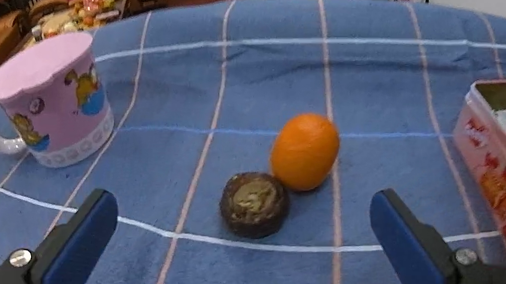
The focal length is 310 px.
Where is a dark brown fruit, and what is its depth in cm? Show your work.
Position in the image: (255, 204)
Opposite edges: (219, 205), (289, 205)
Span in the image = 289 − 219 = 70 px
Real span ≈ 3.8 cm
Depth = focal length × real span ÷ span in the image = 310 × 3.8 ÷ 70 = 16.8 cm
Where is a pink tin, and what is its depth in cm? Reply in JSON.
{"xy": [496, 178], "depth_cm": 14.0}
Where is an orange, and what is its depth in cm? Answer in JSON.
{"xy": [304, 153], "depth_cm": 16.4}
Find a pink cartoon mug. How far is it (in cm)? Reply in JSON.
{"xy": [55, 103], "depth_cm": 19.3}
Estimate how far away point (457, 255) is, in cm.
6.1
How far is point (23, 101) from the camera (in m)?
0.179
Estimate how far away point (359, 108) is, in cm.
23.5
